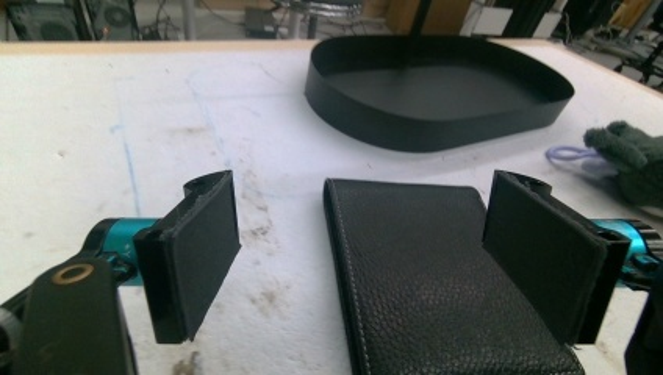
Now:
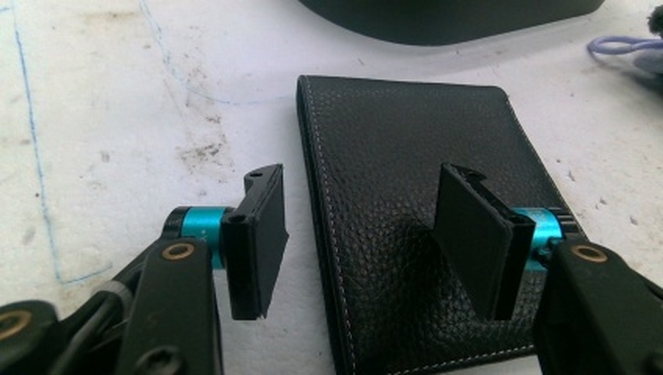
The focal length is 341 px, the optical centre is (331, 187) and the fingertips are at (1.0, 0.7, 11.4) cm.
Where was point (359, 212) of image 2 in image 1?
[372, 277]
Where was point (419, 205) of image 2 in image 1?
[415, 274]
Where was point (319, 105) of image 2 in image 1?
[341, 200]
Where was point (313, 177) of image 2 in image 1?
[337, 252]
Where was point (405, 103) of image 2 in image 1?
[403, 199]
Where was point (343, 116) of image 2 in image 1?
[359, 208]
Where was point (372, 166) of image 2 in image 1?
[381, 245]
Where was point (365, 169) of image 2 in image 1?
[375, 247]
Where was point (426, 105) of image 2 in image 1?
[418, 200]
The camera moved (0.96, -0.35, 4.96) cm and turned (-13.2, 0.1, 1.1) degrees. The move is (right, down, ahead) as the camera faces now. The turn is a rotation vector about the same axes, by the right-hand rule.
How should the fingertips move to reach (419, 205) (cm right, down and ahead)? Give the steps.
Same point in image 1: (415, 274)
Lens distortion: small
Corrected for the turn = (415, 274) rotated by (13.2, -0.1, -1.1) degrees = (413, 192)
Parallax in y = 192 - 205 = -13 px
Pixels from centre = 192 - 187 = 5 px
Depth = (focal length × move down - pixels from centre × move ahead) / parallax = (341 × (-0.35) - 5 × 4.96) / (-13) = (-119.35 - 24.8) / (-13) = -144.15 / (-13) = 11.1 cm
Right of the camera = (x - centre x) × depth / focal length = (419 - 331) × 11.1 / 341 = 2.9 cm
Down from the camera = (y - centre y) × depth / focal length = (205 - 187) × 11.1 / 341 = 0.6 cm
Offset = (right, down, depth) - fingertips = (2.9, 0.6, 11.1) - (1.0, 0.7, 11.4) = (1.9, -0.1, -0.3) cm
Would closing now pinch that exact spot? yes
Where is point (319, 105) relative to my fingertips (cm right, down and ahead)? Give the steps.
Same point in image 1: (341, 200)
Lens distortion: small
Corrected for the turn = (341, 200) rotated by (13.2, -0.1, -1.1) degrees = (340, 120)
Parallax in x = 340 - 319 = 21 px
Pixels from centre = 340 - 331 = 9 px
Depth = (focal length × move right - pixels from centre × move ahead) / parallax = (341 × 0.96 - 9 × 4.96) / 21 = (327.36 - 44.64) / 21 = 282.72 / 21 = 13.5 cm
Right of the camera = (x - centre x) × depth / focal length = (319 - 331) × 13.5 / 341 = -0.5 cm
Down from the camera = (y - centre y) × depth / focal length = (105 - 187) × 13.5 / 341 = -3.2 cm
Offset = (right, down, depth) - fingertips = (-0.5, -3.2, 13.5) - (1.0, 0.7, 11.4) = (-1.5, -3.9, 2.1) cm
Would closing now pinch that exact spot? no
